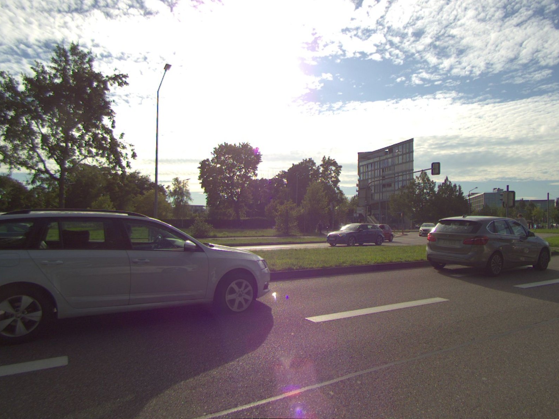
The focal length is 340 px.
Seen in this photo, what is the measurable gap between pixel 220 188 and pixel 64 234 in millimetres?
74228

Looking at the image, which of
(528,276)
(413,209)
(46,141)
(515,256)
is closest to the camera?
(528,276)

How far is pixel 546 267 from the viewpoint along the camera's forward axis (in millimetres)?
10457

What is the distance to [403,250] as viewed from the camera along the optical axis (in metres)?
12.7

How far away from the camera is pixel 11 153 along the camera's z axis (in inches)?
765

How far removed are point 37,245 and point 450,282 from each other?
781 centimetres

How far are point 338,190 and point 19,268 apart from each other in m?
71.3

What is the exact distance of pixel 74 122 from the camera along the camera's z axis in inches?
737

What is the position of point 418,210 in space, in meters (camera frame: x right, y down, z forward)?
(31.08, 0.28, 77.47)

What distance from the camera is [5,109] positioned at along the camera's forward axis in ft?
60.7

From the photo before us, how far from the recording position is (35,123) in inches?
707

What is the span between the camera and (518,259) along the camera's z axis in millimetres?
9956

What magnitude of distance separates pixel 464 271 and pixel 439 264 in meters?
1.12

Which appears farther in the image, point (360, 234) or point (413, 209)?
point (413, 209)

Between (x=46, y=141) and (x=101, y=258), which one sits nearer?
(x=101, y=258)

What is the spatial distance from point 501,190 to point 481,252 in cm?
1452

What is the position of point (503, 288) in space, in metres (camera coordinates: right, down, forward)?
(4.74, 1.60, 7.36)

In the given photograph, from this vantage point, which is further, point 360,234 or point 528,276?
point 360,234

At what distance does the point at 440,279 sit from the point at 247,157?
7346cm

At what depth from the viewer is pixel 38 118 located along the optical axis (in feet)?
53.3

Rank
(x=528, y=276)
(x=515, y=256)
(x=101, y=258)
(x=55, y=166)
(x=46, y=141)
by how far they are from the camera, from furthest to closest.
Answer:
(x=55, y=166) → (x=46, y=141) → (x=515, y=256) → (x=528, y=276) → (x=101, y=258)

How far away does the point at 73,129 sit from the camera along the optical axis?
753 inches

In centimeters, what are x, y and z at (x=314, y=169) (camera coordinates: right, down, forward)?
(776, -829, 7538)
